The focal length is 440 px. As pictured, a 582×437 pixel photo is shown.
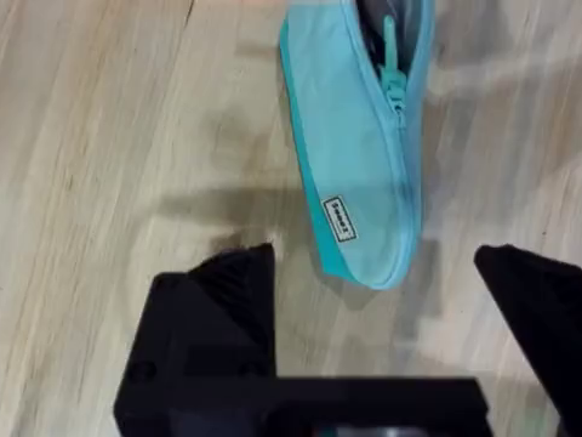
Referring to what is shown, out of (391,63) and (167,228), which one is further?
(167,228)

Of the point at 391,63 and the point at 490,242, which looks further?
the point at 490,242

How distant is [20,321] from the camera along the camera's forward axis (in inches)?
13.71

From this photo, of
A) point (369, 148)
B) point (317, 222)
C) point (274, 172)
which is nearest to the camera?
point (369, 148)

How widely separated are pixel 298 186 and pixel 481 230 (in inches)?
6.08

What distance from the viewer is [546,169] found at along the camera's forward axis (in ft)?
1.22

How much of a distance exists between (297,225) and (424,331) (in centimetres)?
13.5

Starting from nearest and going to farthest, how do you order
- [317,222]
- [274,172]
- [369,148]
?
1. [369,148]
2. [317,222]
3. [274,172]

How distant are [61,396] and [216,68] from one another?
0.29 m

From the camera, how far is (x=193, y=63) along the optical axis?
36.3 centimetres

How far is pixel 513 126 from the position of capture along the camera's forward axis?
37.3 cm

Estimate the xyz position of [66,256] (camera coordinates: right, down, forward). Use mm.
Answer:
(-182, 31, 352)

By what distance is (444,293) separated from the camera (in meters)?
0.36

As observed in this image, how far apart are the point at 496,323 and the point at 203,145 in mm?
280

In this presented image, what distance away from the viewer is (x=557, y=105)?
14.77 inches

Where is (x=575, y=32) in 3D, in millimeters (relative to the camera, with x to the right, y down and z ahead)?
(238, -156, 379)

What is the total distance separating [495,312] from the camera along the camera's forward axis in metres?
0.36

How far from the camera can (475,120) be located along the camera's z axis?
372mm

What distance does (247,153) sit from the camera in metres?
0.36

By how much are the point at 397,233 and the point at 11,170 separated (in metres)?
0.31

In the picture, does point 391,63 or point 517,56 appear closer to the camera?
point 391,63

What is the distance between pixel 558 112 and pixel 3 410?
1.687 feet

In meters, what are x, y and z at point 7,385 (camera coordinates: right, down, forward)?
(-0.227, 0.134, 0.346)
